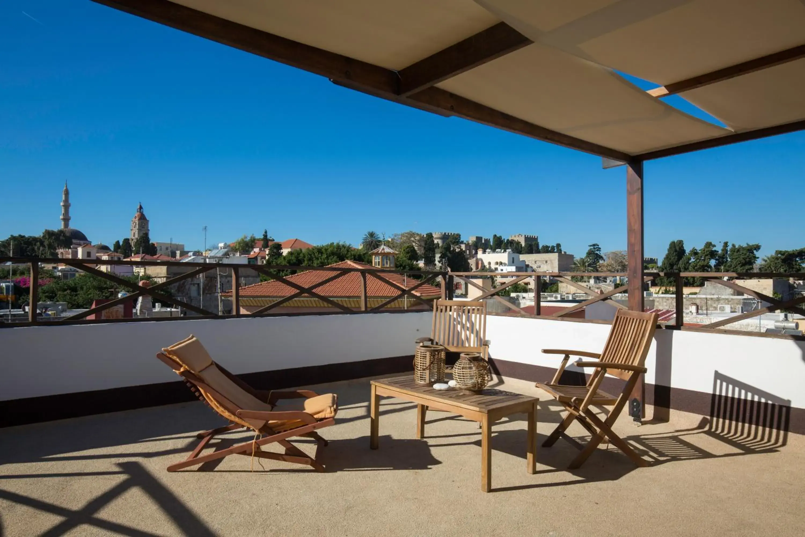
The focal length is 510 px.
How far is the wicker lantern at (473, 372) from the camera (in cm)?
332.0
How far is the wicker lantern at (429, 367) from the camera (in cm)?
353.9
